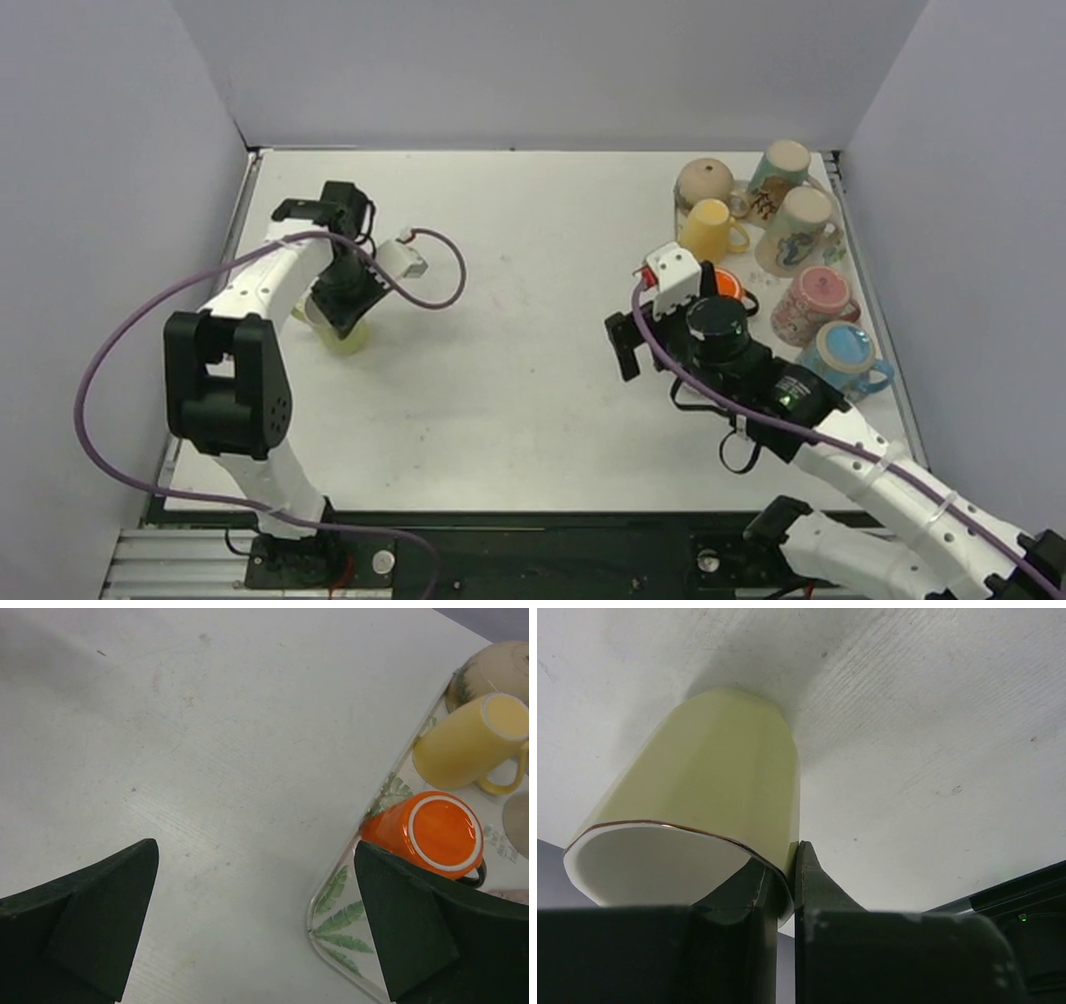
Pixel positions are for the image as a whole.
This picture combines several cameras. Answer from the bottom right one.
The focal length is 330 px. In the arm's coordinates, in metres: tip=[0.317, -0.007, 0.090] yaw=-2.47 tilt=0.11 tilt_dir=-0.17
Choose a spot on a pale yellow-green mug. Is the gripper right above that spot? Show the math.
Pale yellow-green mug: pixel (722, 774)
Going straight down, the gripper lands at: (803, 746)
Offset right in the picture ≈ -0.022 m
Offset up in the picture ≈ 0.045 m, ignoring height (the point only appears below the landing spot because of the viewpoint)
Picture right, in the arm's axes = (cos(yaw), sin(yaw)) = (cos(-2.47), sin(-2.47)) = (-0.783, -0.622)
Picture up, in the arm's axes = (-sin(yaw), cos(yaw)) = (0.622, -0.783)
Move = offset right × picture right + offset up × picture up = -0.022 × (-0.783, -0.622) + 0.045 × (0.622, -0.783) = (0.045, -0.022) m
New position = tip + move = (0.317, -0.007) + (0.045, -0.022) = (0.362, -0.029) m
Length of the move = √(0.045² + (-0.022)²) = 0.050 m
Lined up (within 0.02 m)? 0.050 ≥ 0.02, so no
